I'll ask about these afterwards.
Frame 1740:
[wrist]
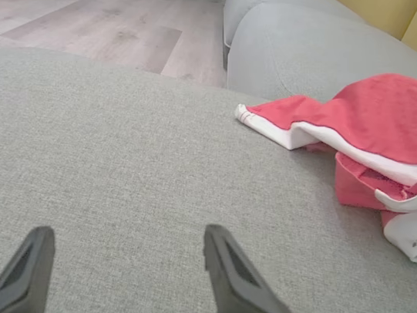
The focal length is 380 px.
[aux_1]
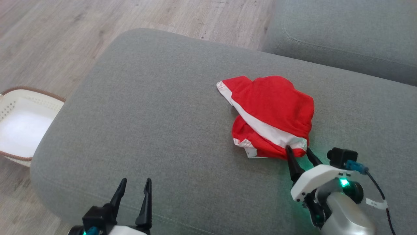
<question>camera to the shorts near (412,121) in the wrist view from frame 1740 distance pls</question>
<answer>0.344 m</answer>
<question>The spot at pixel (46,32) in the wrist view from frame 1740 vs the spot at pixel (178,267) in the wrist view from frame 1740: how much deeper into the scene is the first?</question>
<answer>1.556 m</answer>
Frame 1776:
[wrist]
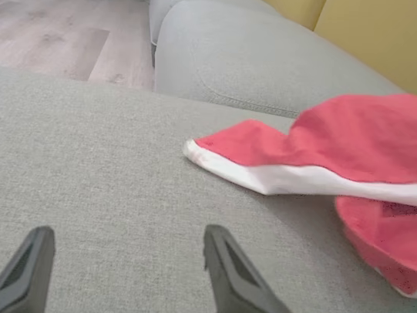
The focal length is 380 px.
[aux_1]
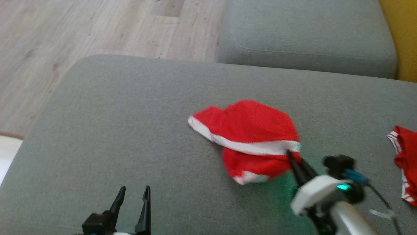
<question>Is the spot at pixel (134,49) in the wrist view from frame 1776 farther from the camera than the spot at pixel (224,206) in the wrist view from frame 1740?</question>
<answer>yes</answer>
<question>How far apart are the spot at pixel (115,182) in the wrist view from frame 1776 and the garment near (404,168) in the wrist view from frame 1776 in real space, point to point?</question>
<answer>0.200 m</answer>
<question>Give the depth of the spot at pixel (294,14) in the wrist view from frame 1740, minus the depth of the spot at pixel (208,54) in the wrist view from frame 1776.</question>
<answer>0.480 m</answer>
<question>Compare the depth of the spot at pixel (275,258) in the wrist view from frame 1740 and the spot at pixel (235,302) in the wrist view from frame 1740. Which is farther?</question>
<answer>the spot at pixel (275,258) in the wrist view from frame 1740</answer>
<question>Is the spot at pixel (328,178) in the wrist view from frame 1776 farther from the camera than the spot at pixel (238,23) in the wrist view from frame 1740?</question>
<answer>no</answer>
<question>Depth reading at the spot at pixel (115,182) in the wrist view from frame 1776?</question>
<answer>0.279 m</answer>
